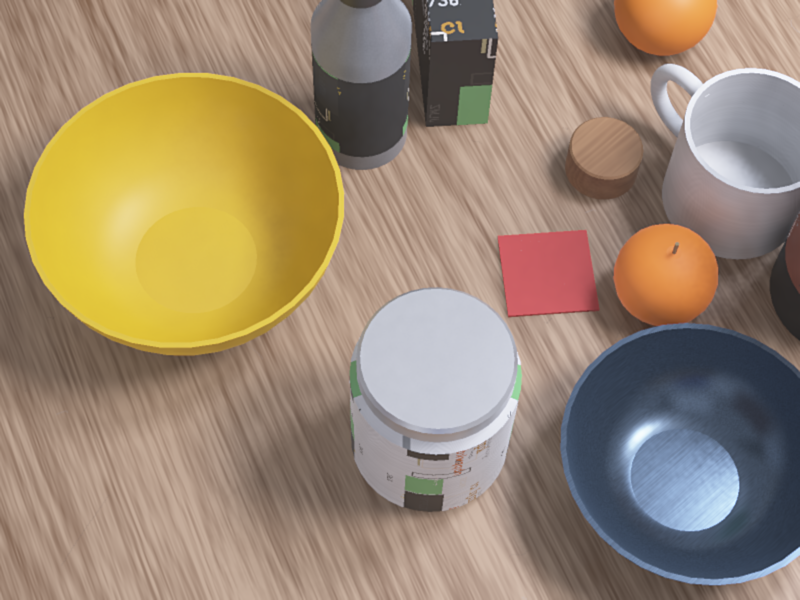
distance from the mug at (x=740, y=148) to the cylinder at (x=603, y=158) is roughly 96 millimetres
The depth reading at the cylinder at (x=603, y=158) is 945 millimetres.
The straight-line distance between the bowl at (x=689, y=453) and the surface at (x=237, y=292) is 279 millimetres.
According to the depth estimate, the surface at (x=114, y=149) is 929 millimetres from the camera.
